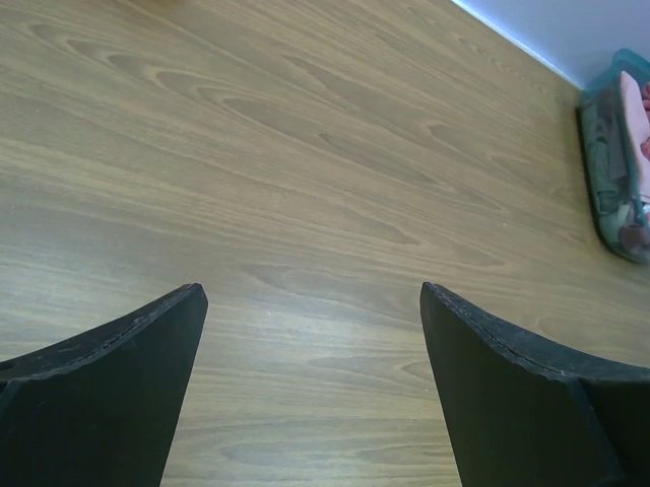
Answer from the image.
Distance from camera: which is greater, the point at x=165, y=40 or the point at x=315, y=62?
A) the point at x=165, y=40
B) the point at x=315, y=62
B) the point at x=315, y=62
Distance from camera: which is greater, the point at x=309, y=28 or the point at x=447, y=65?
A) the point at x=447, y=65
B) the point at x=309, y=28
A) the point at x=447, y=65
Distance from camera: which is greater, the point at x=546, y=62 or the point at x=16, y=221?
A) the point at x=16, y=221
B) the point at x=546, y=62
B) the point at x=546, y=62
